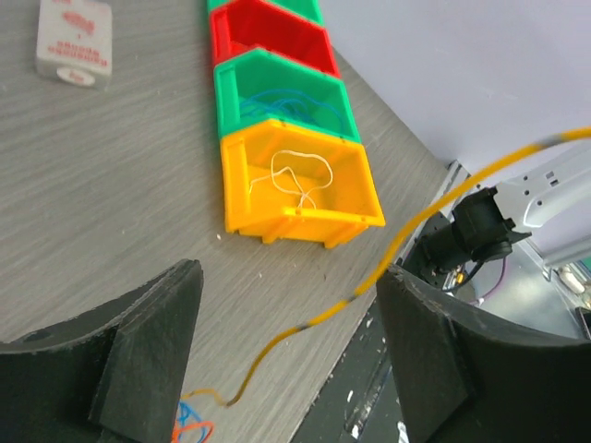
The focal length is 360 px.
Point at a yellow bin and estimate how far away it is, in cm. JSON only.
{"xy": [263, 211], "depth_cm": 36.5}
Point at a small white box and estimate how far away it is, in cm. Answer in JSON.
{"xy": [75, 37], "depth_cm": 38.8}
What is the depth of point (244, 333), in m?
0.361
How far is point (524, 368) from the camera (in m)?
0.055
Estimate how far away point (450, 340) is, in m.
0.081
